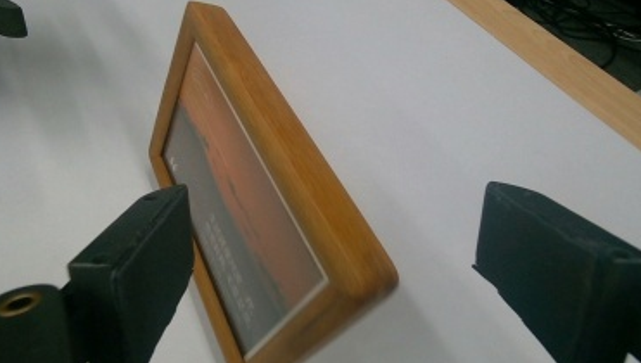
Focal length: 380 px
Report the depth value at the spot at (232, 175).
7.0 inches
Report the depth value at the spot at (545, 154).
12.3 inches
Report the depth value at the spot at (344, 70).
13.5 inches
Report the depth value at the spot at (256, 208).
6.4 inches
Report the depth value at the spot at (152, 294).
2.8 inches
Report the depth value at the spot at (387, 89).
13.2 inches
